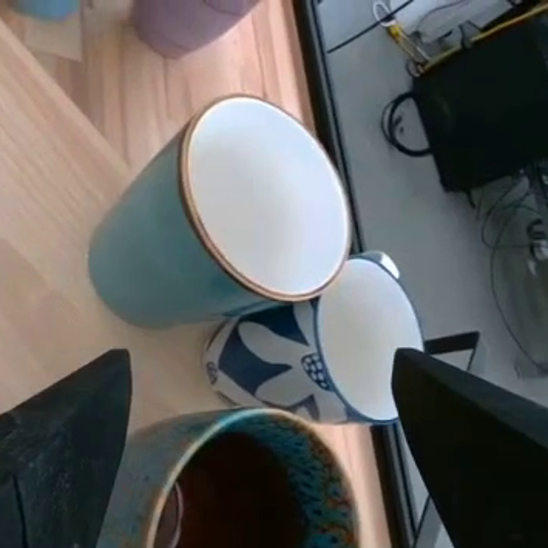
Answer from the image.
Q: in the frame, does the blue-patterned mug at (298, 357) sit left or right of the lilac ribbed mug at (179, 23)?
A: Right
Q: Is the measured width of the grey-blue mug at (219, 238) above 4 cm? Yes or no?
A: Yes
Q: The grey-blue mug at (219, 238) stays put; to reach it, must the lilac ribbed mug at (179, 23) move farther from the camera or closer to it?
A: Closer
Q: Suppose the blue-patterned mug at (298, 357) doesn't move. Would the lilac ribbed mug at (179, 23) have to travel farther from the camera or closer to the camera to reach it?
A: Closer
Q: Which vertical direction in the image is the lilac ribbed mug at (179, 23) from the blue-patterned mug at (298, 357)? Answer up or down.
A: Up
